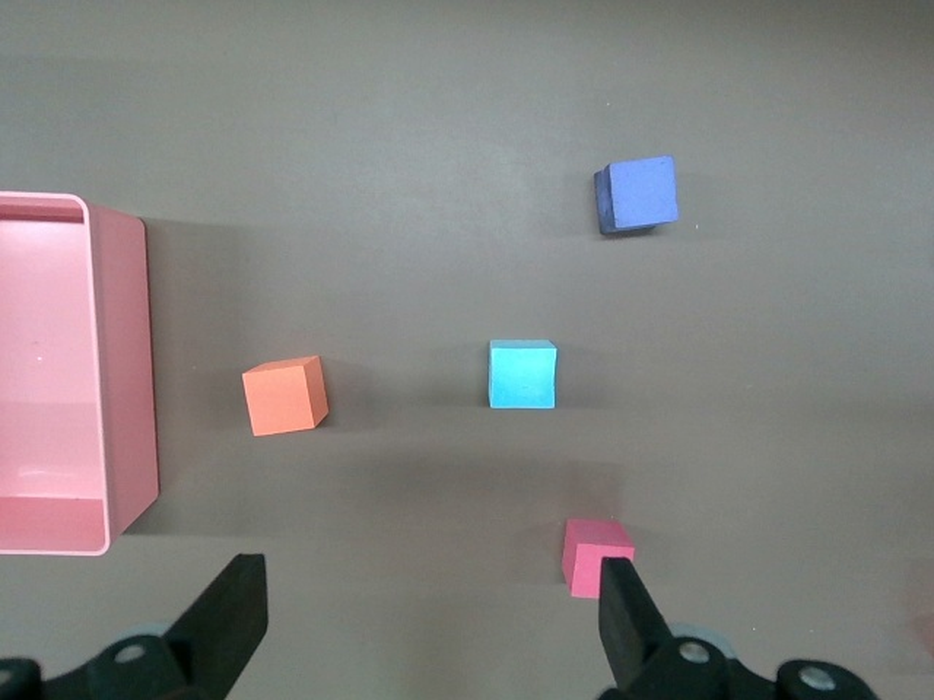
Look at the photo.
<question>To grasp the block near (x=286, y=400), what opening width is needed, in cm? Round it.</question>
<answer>The width of the block near (x=286, y=400) is 7 centimeters.</answer>
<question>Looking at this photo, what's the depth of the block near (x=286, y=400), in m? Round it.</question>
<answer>The block near (x=286, y=400) is at a depth of 0.53 meters.</answer>
